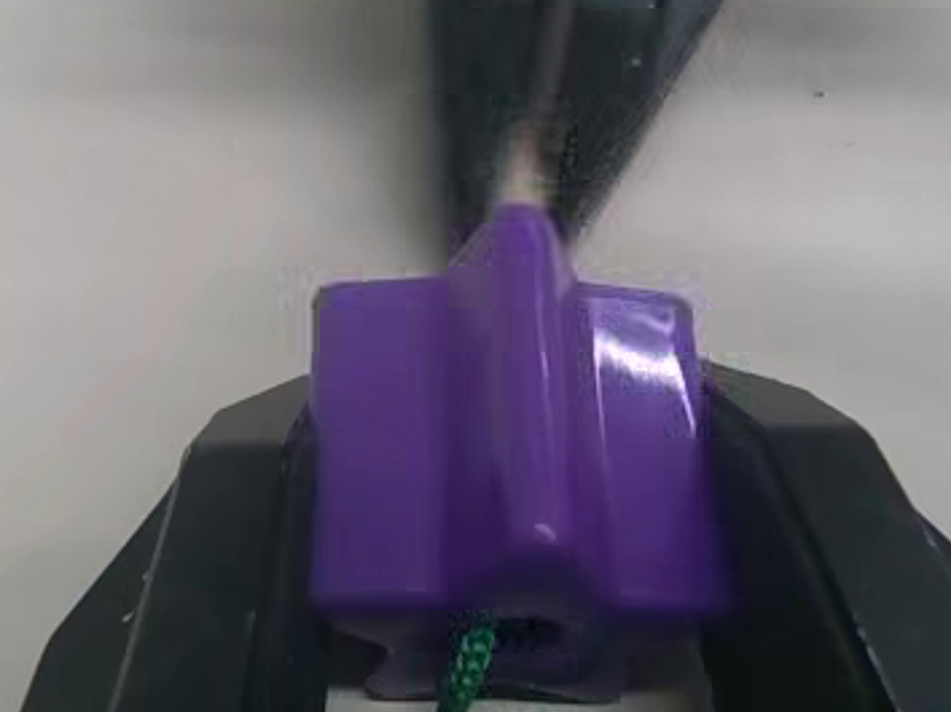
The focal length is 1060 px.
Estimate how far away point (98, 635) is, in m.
0.069
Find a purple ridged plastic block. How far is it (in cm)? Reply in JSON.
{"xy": [503, 404], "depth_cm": 7.5}
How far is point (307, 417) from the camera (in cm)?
8.3
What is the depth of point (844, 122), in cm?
12.9
